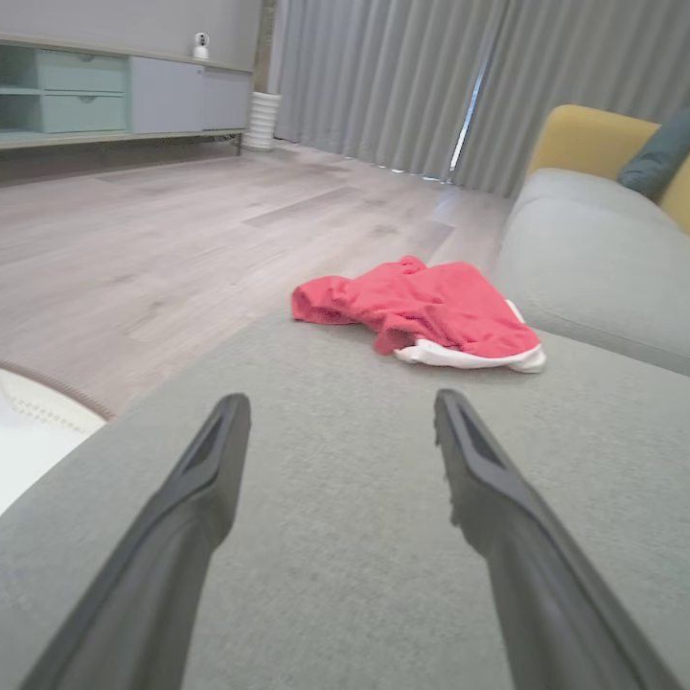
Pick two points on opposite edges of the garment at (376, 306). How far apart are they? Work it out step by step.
Physical span ≈ 23.1 cm
Edges: (291, 297), (525, 322)
Span in pixels = √((525 - 291)² + (322 - 297)²) = 235 px
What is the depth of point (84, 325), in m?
1.03
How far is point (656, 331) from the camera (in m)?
0.64
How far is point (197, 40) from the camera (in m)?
2.71
